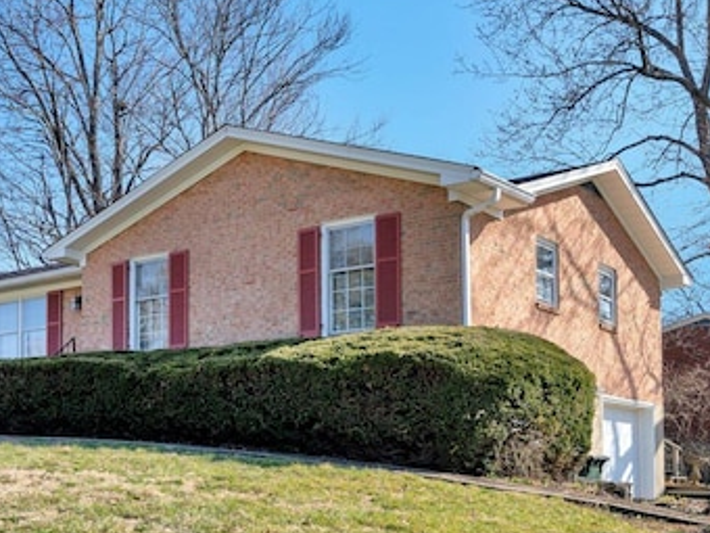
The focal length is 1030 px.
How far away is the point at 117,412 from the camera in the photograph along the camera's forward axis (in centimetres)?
1378

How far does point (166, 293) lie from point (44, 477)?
943 centimetres

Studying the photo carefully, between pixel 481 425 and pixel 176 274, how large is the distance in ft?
26.1

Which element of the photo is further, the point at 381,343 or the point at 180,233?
the point at 180,233

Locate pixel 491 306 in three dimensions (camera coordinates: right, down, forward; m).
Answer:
(1.94, 0.57, 14.94)

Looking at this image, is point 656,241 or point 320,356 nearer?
point 320,356

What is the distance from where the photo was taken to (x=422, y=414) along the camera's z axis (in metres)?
11.4

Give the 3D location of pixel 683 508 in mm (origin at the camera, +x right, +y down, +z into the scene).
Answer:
(3766, 2788, 12126)

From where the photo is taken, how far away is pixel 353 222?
15625 millimetres

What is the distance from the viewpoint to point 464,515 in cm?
850

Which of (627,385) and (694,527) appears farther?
(627,385)

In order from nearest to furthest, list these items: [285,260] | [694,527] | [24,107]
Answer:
[694,527]
[285,260]
[24,107]

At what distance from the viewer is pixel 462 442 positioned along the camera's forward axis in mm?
11206

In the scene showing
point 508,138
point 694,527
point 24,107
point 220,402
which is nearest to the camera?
point 694,527

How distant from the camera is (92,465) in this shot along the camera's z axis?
9.71 meters

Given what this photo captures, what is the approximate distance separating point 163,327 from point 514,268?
20.5 ft

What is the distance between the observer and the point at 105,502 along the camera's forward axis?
7.72 metres

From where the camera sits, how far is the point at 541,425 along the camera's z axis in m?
12.0

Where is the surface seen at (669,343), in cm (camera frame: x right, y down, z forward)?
(862, 214, 2910)

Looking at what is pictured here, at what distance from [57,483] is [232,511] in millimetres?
1707

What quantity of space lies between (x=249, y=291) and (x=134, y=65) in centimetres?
1636

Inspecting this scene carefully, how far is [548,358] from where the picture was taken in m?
12.7

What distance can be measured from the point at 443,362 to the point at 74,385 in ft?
18.9
